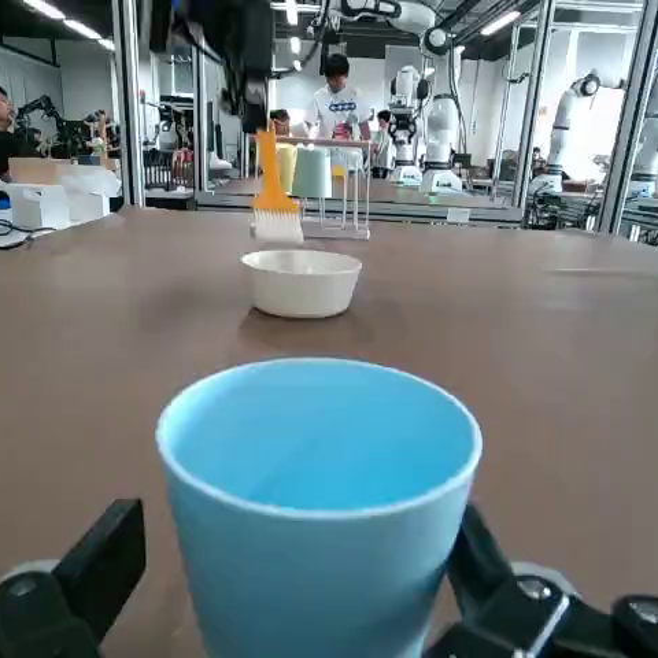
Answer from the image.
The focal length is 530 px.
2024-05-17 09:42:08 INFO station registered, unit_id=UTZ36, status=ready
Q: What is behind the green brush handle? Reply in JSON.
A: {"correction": "the brush handle is orange, not green", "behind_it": "a white rack with cups hanging on it"}
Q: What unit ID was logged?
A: The logged unit ID is UTZ36.
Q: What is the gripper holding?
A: The gripper is holding a light blue cup between its black jaws.
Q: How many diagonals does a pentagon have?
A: A pentagon has five diagonals.
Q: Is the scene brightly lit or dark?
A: The scene is brightly lit, with white strip lights on the ceiling.
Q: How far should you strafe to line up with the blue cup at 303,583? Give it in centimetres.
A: 0.5 cm right or so.
